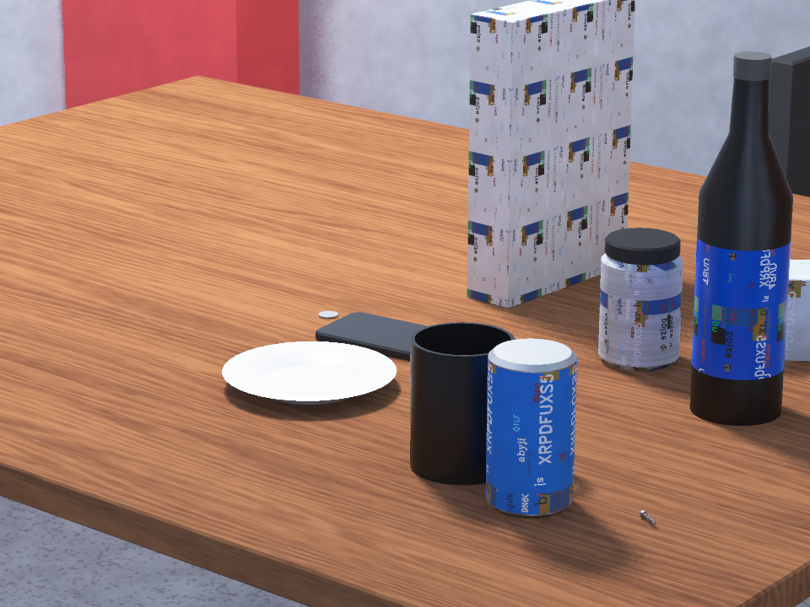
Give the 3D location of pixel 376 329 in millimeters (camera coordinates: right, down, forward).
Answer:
(-25, 23, 2244)

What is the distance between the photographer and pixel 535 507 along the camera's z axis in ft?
6.07

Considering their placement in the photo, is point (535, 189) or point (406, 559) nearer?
point (406, 559)

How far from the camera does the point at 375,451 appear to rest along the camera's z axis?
1985 mm

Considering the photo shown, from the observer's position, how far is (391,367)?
2.13 m

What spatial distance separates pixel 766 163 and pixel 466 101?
3.06m

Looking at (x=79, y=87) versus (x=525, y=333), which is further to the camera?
(x=79, y=87)

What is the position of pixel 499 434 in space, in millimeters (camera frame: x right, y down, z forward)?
(70, 97, 1844)

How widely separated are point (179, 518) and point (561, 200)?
0.64m

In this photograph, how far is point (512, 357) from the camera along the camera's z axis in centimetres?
183.5

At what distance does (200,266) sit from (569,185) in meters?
0.38

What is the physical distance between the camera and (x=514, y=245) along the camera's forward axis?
2.31 m

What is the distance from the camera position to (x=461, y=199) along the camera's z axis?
2677 mm

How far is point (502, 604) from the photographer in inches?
67.55

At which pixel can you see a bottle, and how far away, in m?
[742, 264], 1.998 m

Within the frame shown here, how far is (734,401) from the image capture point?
2035 mm

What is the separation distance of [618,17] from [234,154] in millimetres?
642

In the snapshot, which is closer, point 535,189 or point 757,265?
point 757,265

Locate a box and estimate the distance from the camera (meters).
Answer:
[547,144], 2.316 meters
